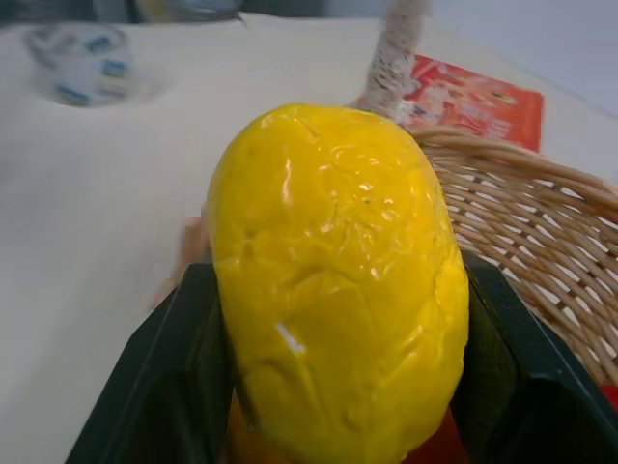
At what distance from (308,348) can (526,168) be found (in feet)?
0.59

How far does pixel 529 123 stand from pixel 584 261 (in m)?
0.36

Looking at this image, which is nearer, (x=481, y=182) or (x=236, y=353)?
(x=236, y=353)

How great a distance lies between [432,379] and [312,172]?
4.0 cm

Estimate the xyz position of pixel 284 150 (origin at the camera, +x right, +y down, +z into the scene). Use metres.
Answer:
(-0.004, -0.015, 0.069)

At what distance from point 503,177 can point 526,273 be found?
0.188 feet

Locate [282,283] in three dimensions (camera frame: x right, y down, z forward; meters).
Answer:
(-0.004, 0.009, 0.063)

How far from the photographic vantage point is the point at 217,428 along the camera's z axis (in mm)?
64

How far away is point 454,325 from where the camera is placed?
0.216 ft

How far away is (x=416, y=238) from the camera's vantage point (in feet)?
0.21

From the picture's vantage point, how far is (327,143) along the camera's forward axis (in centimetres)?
7.1

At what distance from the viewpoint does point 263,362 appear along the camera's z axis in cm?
6.3

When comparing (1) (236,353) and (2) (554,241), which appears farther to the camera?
(2) (554,241)

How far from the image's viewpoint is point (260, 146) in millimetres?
72

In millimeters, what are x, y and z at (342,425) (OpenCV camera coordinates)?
(6, 30, 59)

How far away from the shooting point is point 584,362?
19.2cm

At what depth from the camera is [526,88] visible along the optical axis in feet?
1.85

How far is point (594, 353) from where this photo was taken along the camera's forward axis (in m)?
0.19

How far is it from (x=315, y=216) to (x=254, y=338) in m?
0.02
